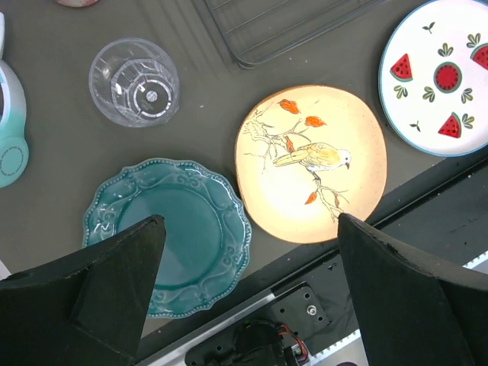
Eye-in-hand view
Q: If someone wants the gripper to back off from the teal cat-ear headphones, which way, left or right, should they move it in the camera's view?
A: right
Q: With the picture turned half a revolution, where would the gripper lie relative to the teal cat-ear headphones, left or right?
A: left
